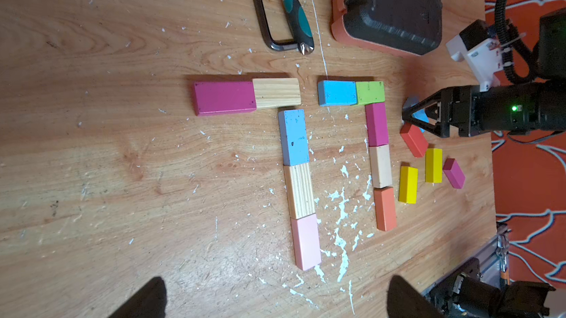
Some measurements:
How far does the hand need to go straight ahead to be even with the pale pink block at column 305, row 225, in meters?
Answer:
0.150
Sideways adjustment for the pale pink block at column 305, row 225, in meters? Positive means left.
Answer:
-0.036
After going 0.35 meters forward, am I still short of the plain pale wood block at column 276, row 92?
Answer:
No.
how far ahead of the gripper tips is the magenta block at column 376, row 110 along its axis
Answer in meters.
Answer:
0.272
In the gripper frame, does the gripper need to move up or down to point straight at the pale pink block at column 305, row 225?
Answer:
down
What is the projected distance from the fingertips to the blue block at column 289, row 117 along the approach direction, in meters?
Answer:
0.193
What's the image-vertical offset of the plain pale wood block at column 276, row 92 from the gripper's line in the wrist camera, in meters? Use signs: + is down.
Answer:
-0.035
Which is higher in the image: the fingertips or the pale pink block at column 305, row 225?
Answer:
The pale pink block at column 305, row 225.
